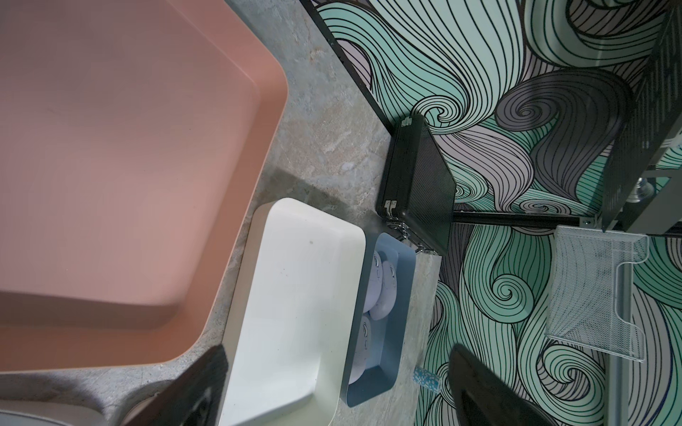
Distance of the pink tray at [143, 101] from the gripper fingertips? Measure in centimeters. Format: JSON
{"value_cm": 23.0}
